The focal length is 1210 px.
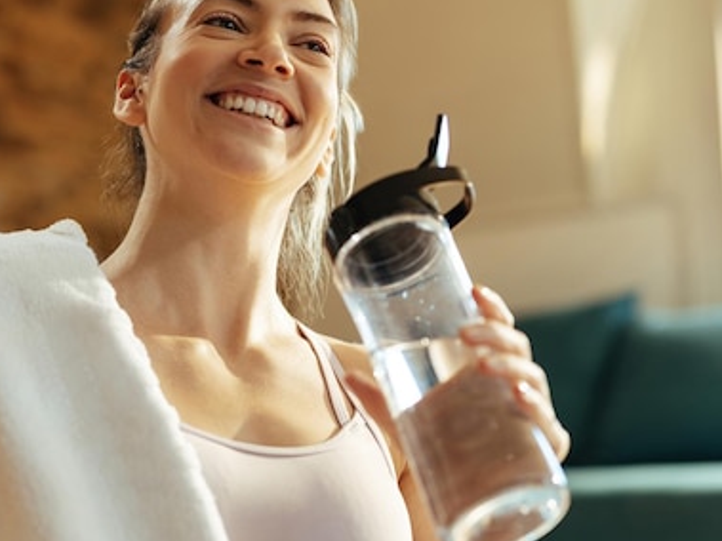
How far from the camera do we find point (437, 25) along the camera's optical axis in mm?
3834

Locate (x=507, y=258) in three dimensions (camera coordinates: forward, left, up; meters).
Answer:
(3.95, -0.48, 0.04)

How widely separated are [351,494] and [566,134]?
309 centimetres

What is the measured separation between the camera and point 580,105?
3740 millimetres

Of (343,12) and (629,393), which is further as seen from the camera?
(629,393)

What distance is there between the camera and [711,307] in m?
3.65

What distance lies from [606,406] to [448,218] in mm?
2403

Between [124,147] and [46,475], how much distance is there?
596 millimetres

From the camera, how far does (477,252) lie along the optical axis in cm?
401

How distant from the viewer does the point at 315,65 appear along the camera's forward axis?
3.22 ft

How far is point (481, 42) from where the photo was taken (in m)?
3.81

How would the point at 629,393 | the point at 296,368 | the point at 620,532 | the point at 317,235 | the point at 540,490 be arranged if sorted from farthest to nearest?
the point at 629,393, the point at 620,532, the point at 317,235, the point at 296,368, the point at 540,490

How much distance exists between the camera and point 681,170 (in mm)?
3777

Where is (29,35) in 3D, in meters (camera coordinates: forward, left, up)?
(4.11, 1.13, 0.80)

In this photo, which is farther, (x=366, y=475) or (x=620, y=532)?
(x=620, y=532)

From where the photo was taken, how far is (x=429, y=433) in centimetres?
68

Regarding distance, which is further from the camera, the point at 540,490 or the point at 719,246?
the point at 719,246

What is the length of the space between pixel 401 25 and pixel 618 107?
74cm

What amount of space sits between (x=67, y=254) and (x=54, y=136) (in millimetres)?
3469

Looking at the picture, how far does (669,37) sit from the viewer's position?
12.7 feet

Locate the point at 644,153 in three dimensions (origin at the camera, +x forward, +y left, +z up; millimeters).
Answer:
(3883, -903, 372)

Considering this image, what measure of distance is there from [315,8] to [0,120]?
3.23 meters

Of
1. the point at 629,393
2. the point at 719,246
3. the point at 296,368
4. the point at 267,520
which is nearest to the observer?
the point at 267,520
